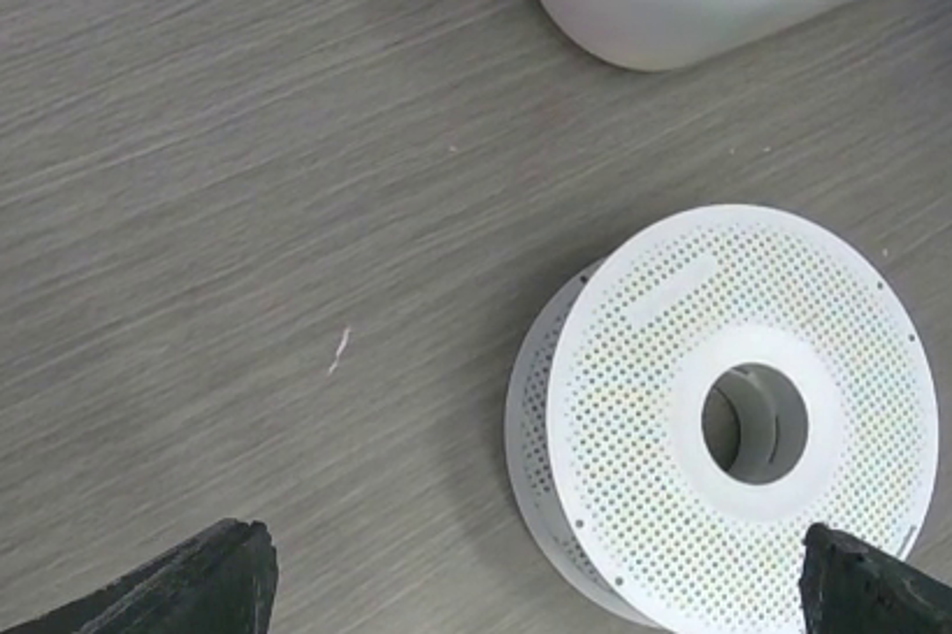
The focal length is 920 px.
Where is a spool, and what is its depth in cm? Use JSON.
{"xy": [683, 493], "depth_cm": 39.3}
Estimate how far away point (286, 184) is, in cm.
41.3
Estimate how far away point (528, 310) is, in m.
0.45
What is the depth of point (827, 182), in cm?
50.7
